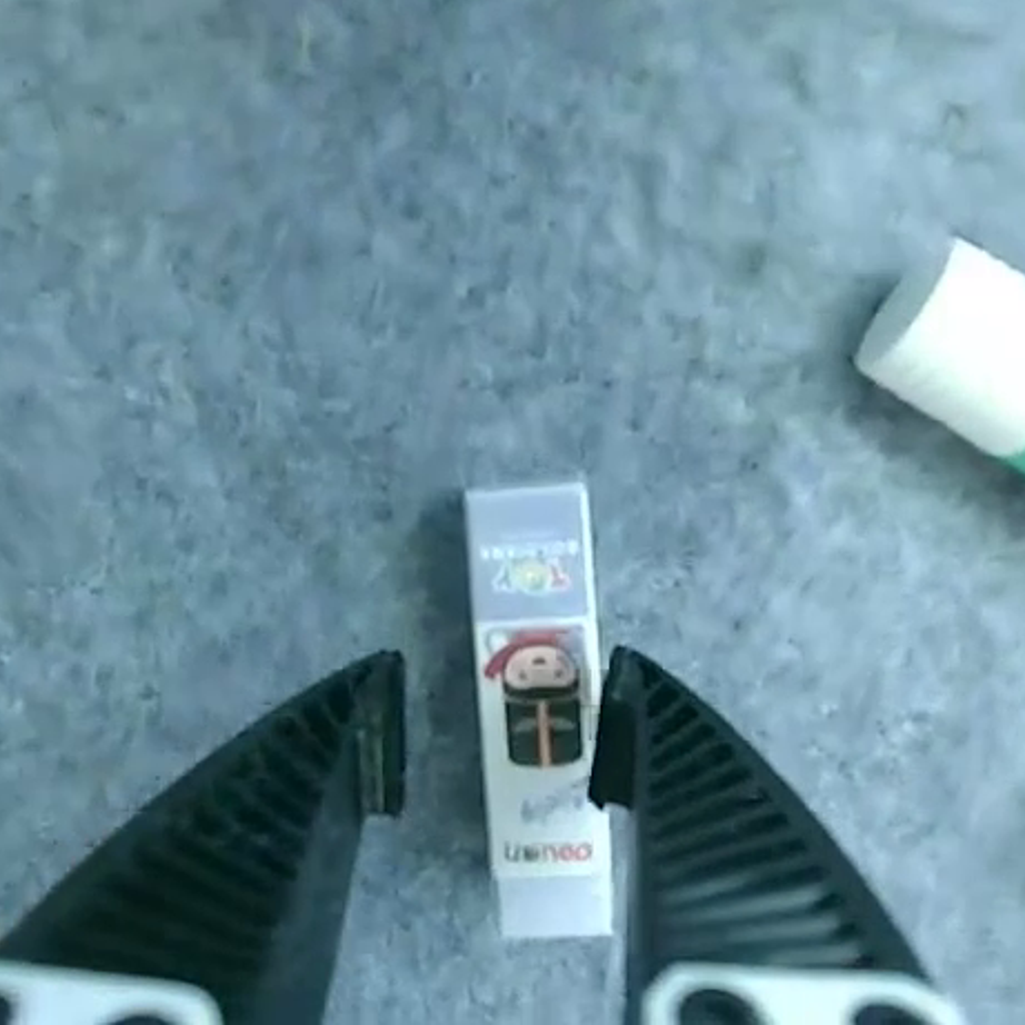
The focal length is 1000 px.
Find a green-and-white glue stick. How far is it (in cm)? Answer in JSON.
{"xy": [1010, 383], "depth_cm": 12.6}
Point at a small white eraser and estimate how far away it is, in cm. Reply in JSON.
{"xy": [534, 594], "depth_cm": 13.2}
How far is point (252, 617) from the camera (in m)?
0.150
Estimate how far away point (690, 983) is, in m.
0.075
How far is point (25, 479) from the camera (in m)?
0.150
